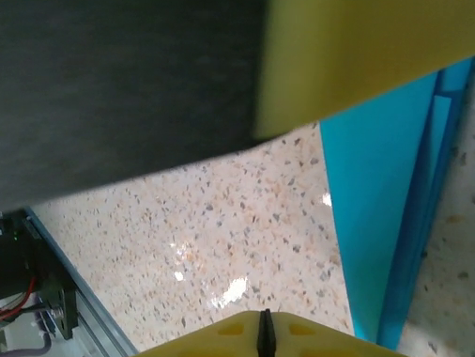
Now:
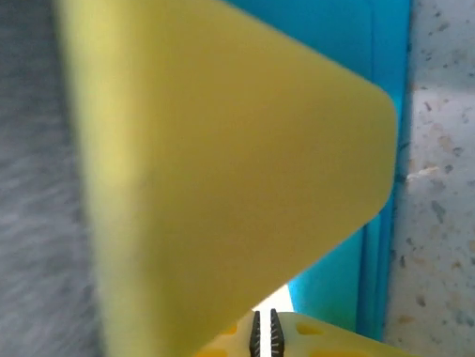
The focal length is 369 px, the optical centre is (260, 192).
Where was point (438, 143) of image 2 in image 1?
out of view
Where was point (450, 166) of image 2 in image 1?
out of view
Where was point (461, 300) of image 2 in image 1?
out of view
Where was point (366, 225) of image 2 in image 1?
[431, 120]
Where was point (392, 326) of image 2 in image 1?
[438, 226]
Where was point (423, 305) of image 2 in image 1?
out of view
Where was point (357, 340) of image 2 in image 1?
on the gripper
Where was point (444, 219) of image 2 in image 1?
out of view
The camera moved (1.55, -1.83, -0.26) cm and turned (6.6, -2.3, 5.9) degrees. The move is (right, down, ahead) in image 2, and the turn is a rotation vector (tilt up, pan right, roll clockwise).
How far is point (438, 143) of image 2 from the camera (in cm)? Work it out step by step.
Match in image 1: out of view, so can't triangulate
Depth by eye ≈ 7.1 cm
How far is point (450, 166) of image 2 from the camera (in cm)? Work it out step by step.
Match in image 1: out of view, so can't triangulate
Depth by eye ≈ 7.0 cm
